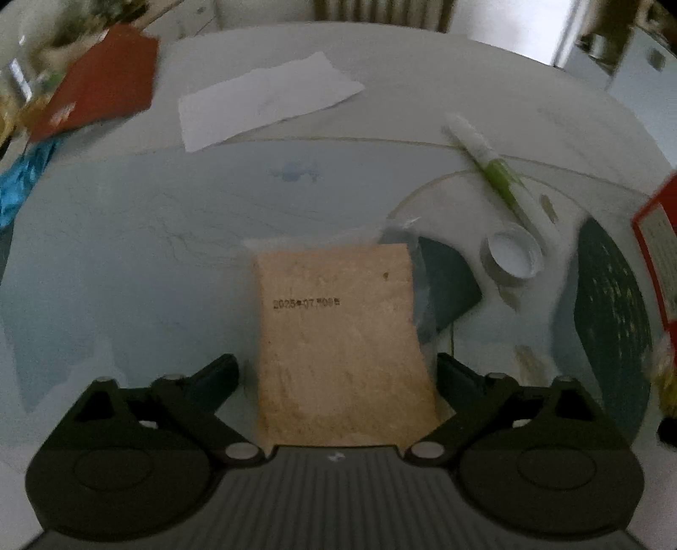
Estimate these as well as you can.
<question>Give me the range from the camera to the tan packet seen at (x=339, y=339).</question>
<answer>Approximately 14.1 cm.</answer>
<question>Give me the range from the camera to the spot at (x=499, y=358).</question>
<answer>Approximately 16.0 cm.</answer>
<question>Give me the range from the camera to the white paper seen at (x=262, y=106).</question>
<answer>Approximately 25.4 cm.</answer>
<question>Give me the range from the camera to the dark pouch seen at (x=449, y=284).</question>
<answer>Approximately 18.0 cm.</answer>
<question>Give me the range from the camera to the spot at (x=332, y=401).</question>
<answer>Approximately 12.9 cm.</answer>
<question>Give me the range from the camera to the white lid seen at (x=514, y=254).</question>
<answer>Approximately 18.5 cm.</answer>
